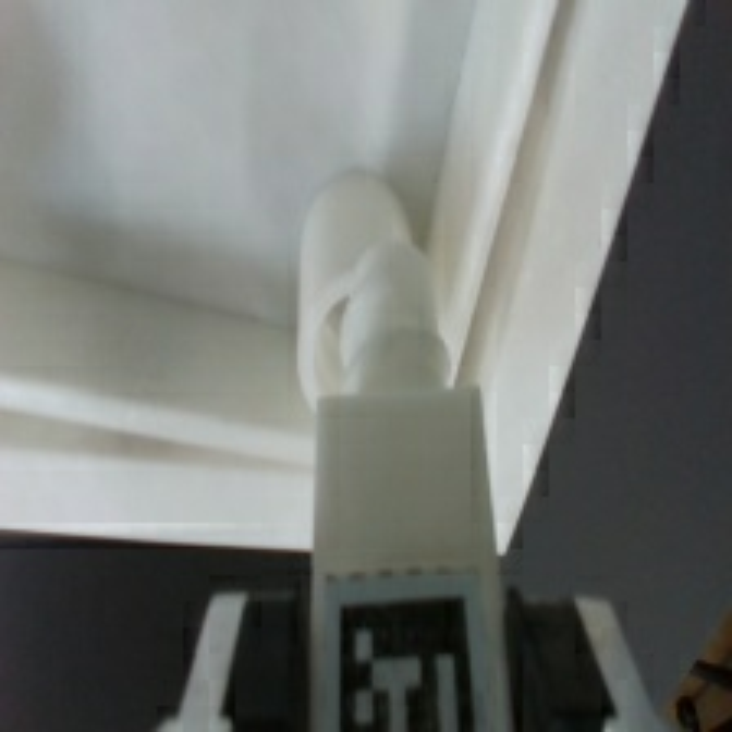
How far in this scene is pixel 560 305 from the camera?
13.0 centimetres

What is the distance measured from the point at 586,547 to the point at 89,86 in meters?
0.204

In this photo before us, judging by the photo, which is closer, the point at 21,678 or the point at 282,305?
the point at 282,305

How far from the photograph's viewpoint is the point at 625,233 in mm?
161

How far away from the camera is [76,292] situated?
148mm

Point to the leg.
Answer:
(406,491)

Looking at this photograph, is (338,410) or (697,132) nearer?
(338,410)

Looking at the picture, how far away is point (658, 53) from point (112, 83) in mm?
126

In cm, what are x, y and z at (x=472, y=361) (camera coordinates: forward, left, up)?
(14.5, -2.8, 0.0)

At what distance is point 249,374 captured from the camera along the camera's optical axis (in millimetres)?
149

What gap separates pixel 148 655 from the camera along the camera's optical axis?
0.227 m

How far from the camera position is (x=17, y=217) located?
0.463ft

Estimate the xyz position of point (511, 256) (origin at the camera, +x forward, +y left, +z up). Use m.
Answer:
(0.130, -0.035, 0.015)

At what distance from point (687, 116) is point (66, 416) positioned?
17.5cm

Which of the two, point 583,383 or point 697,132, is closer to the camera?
point 697,132

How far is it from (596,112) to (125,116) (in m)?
0.114

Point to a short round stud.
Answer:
(387, 321)

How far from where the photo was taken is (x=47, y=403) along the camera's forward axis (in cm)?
13.2

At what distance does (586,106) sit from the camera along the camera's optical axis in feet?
0.367
